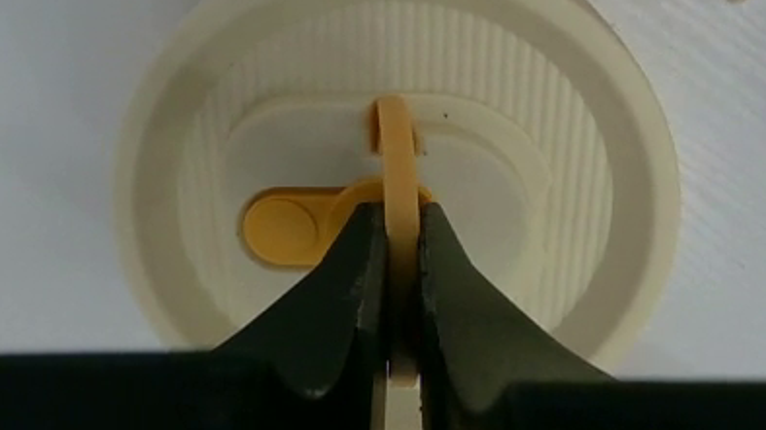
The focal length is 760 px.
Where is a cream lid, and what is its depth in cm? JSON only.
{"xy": [541, 106], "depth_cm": 14.8}
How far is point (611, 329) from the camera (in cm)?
16.1
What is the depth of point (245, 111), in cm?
15.0
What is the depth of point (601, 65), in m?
0.143
